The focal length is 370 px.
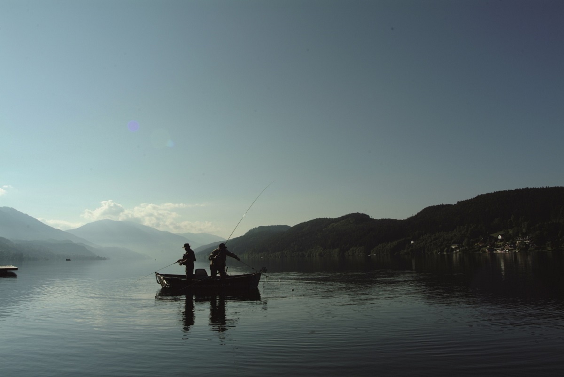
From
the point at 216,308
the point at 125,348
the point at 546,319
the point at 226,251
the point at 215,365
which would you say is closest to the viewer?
the point at 215,365

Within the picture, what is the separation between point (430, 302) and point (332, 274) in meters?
47.1

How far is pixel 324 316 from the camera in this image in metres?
25.5

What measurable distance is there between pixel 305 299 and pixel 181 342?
716 inches

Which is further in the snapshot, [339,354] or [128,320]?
[128,320]

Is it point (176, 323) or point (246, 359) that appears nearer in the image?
point (246, 359)

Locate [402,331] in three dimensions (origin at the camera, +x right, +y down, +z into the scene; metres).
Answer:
(6.66, 7.90, 20.22)

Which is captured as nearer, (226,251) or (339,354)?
(339,354)

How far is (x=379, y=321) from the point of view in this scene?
23.2 meters

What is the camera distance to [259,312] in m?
27.7

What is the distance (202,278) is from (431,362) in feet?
104

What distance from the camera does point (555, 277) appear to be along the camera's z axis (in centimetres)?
5084

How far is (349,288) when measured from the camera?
151ft

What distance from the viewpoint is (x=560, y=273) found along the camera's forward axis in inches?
2222

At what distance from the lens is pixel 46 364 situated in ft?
51.4

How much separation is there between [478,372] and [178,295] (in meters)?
33.8

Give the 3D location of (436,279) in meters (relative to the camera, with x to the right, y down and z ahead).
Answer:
(23.82, 14.07, 56.44)

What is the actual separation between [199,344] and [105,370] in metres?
4.91

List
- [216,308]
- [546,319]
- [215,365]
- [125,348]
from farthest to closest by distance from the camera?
[216,308] > [546,319] > [125,348] > [215,365]

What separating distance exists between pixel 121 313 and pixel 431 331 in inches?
893

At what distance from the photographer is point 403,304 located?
3028cm

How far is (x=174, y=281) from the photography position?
43.5m

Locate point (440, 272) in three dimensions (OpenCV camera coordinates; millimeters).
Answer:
(31585, 16802, 73062)
